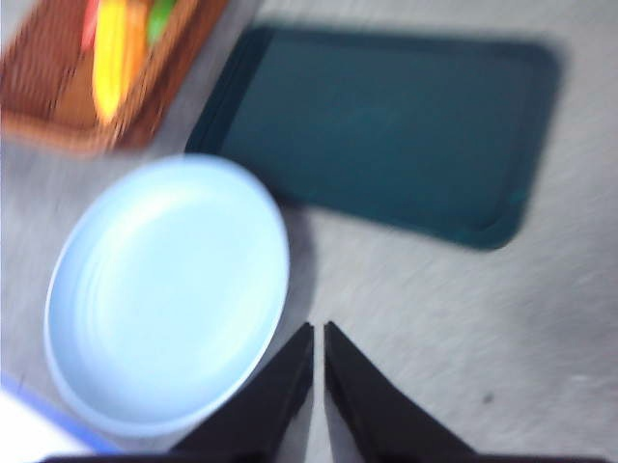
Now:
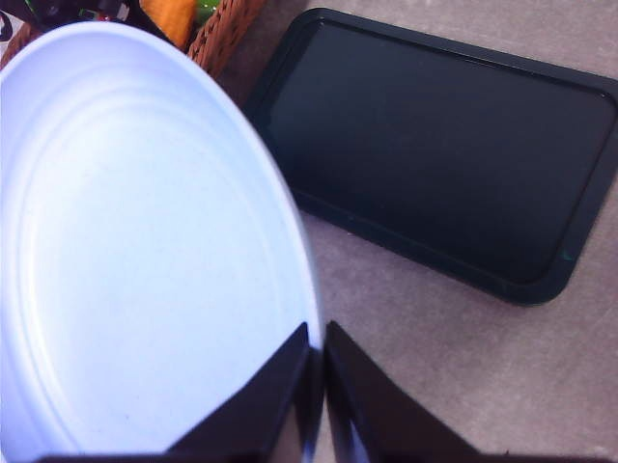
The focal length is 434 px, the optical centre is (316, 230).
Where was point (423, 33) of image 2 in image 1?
[359, 29]
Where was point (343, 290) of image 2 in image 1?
[312, 269]
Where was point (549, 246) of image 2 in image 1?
[500, 193]
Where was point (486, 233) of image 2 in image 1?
[439, 192]
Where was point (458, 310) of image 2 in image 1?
[423, 267]
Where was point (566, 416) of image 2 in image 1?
[543, 350]
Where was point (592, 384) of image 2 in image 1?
[563, 315]
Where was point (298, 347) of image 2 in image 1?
on the gripper
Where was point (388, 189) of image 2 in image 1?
[344, 168]
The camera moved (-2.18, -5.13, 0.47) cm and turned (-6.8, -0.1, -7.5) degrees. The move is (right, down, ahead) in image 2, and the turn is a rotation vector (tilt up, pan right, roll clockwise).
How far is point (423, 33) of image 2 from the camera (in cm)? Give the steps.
Match in image 1: (359, 29)
Lens distortion: small
Without the rotation = (359, 29) rotated by (6.8, 0.1, 7.5) degrees = (394, -29)
Shift in y = -29 - 33 = -62 px
Pixels from centre = -29 - 230 = -259 px
Depth = (focal length × move down - pixels from centre × move ahead) / shift = (434 × (-5.13) - (-259) × 0.47) / (-62) = (-2226.42 - (-121.73)) / (-62) = -2104.69 / (-62) = 33.9 cm
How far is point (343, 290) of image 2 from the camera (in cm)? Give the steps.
Match in image 1: (312, 269)
Lens distortion: small
Without the rotation = (312, 269) rotated by (6.8, 0.1, 7.5) degrees = (311, 217)
Shift in y = 217 - 290 = -73 px
Pixels from centre = 217 - 230 = -13 px
Depth = (focal length × move down - pixels from centre × move ahead) / shift = (434 × (-5.13) - (-13) × 0.47) / (-73) = (-2226.42 - (-6.11)) / (-73) = -2220.31 / (-73) = 30.4 cm
